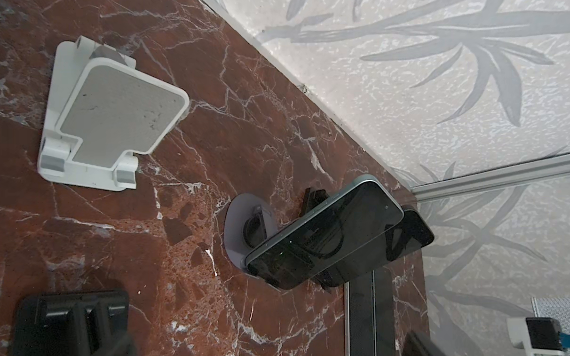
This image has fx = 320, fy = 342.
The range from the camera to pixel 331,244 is 0.307 m.
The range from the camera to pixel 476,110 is 0.604 m.
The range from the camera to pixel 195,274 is 0.301 m.
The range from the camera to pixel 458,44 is 0.481 m.
